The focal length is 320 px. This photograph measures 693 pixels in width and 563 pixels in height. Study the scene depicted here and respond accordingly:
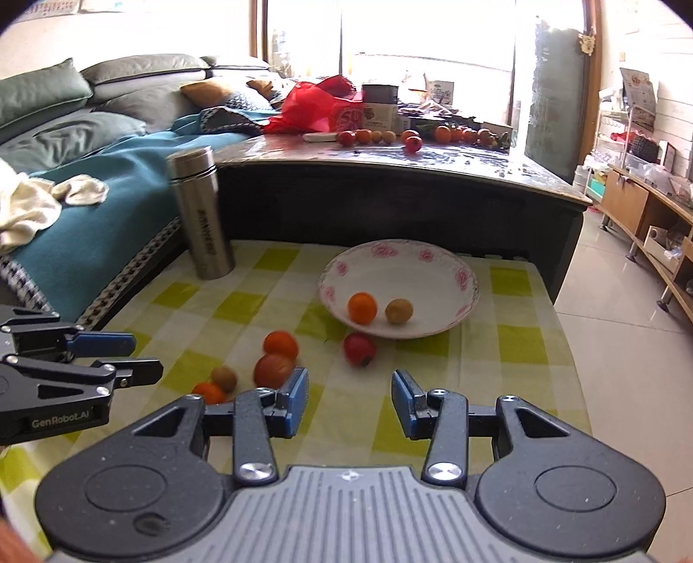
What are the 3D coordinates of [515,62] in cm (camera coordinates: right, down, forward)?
(136.4, -196.4, 184.6)

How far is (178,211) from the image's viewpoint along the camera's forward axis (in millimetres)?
383

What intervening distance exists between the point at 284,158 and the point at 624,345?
1.016 metres

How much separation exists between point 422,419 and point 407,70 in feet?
9.503

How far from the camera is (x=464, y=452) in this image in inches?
2.49

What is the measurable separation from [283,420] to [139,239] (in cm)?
46.0

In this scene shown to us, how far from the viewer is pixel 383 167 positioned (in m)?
0.393

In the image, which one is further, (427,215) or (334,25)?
(334,25)

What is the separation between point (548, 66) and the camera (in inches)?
68.89

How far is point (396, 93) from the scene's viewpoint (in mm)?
623

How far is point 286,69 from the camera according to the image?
233.1 centimetres

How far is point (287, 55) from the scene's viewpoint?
2271mm

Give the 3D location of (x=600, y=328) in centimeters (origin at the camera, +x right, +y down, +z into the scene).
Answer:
(77.3, 8.5, 76.9)

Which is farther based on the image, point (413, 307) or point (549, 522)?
point (413, 307)

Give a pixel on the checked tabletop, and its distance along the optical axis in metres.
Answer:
(519, 341), 0.316 metres

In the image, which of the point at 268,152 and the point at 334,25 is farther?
the point at 334,25

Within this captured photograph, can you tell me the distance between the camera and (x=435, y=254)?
412mm

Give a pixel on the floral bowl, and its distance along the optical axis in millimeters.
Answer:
[469,284], 358 millimeters

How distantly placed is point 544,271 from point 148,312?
58.5 cm
